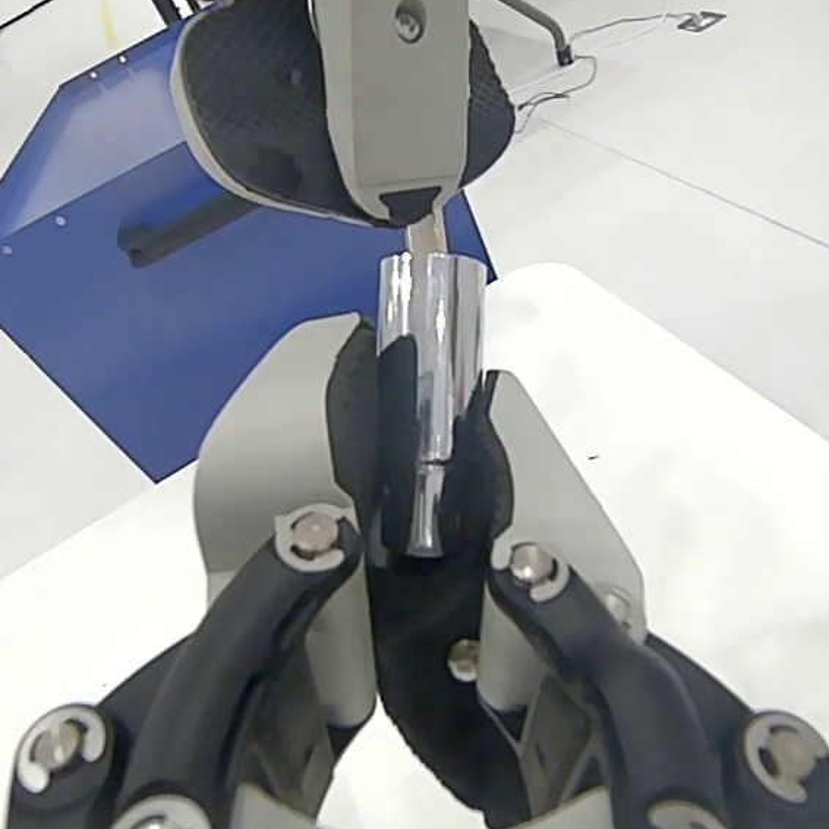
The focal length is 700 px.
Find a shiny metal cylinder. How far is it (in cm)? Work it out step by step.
Pixel: (426, 298)
Edge pixels: (418, 555), (434, 252)
Apparent span = √((434 − 418)² + (555 − 252)²) = 303 px
Physical span ≈ 5.0 cm
Distance = focal length × physical span / apparent span = 700 × 5.0 / 303 = 11.6 cm
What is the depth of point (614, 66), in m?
2.37
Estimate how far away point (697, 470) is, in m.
0.41
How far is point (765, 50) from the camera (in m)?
2.08
